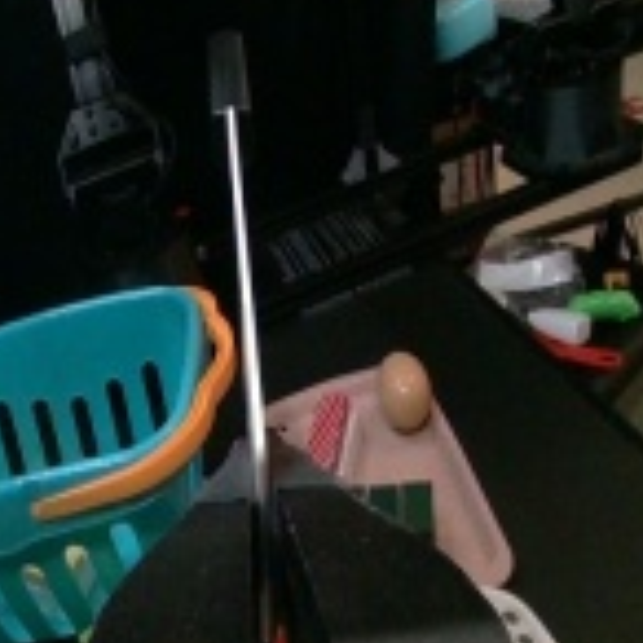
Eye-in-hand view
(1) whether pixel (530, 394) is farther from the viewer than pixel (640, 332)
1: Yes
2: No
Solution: 2
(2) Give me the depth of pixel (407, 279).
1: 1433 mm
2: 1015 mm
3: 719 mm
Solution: 3
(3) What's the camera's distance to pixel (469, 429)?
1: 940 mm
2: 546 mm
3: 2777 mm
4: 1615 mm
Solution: 2
